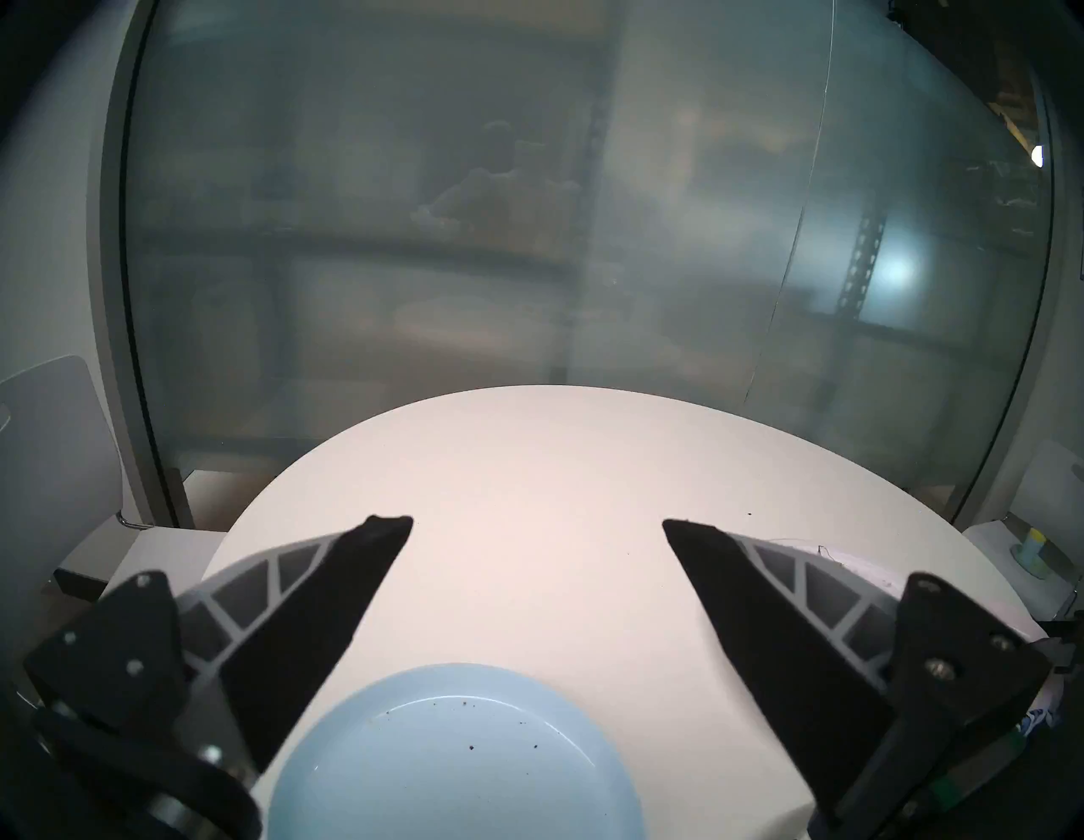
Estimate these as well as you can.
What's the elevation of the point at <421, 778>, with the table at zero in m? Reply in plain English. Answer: It's 0.000 m up.
